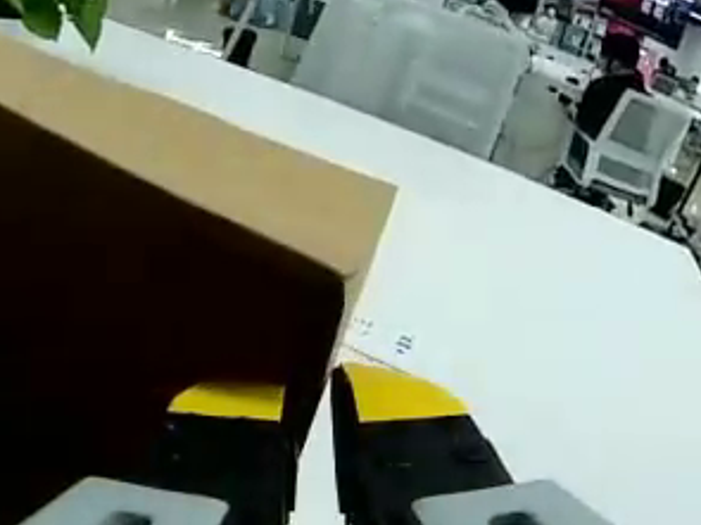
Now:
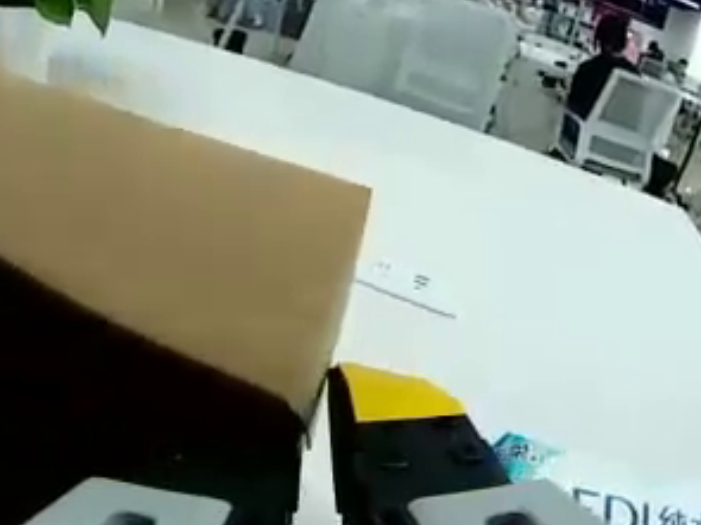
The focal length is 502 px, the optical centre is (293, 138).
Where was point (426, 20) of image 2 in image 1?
[437, 32]
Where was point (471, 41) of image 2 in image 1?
[483, 57]
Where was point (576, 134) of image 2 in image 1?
[584, 152]
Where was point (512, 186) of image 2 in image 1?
[512, 223]
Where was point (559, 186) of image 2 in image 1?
[559, 217]
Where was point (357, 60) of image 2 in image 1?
[365, 70]
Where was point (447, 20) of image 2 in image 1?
[459, 33]
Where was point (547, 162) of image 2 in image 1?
[549, 194]
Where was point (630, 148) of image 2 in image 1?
[638, 169]
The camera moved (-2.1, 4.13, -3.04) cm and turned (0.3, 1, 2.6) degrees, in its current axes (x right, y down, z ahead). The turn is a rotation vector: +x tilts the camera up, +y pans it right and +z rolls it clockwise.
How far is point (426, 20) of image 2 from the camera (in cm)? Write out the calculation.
Match in image 1: (437, 32)
Lens distortion: small
Without the rotation = (437, 32) rotated by (-0.3, -1, -2.6) degrees = (423, 29)
Shift in y = 29 - 20 = 9 px, too small to triangulate
Depth by eye ≈ 105.9 cm
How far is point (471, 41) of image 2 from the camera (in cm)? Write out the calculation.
Match in image 1: (483, 57)
Lens distortion: too large to triangulate
Depth by eye ≈ 102.6 cm
